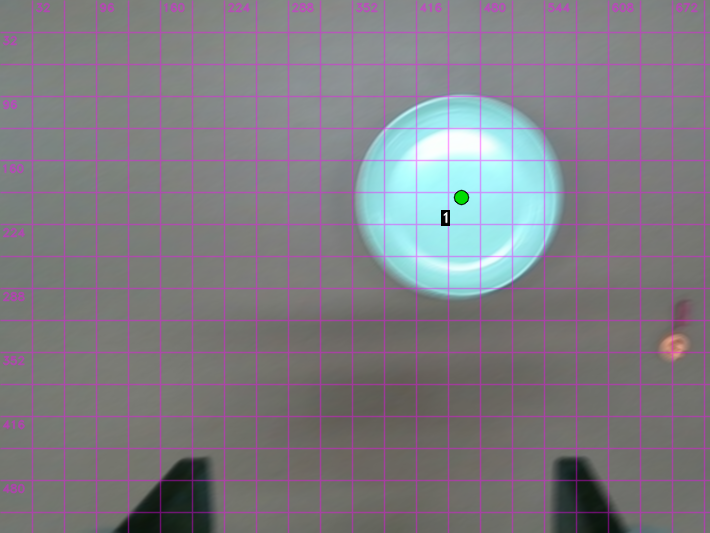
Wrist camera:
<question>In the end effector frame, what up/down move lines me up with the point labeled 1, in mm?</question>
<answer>up: 78</answer>
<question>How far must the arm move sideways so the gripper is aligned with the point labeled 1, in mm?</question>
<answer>right: 50</answer>
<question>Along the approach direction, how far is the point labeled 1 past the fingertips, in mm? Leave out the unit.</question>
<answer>438</answer>
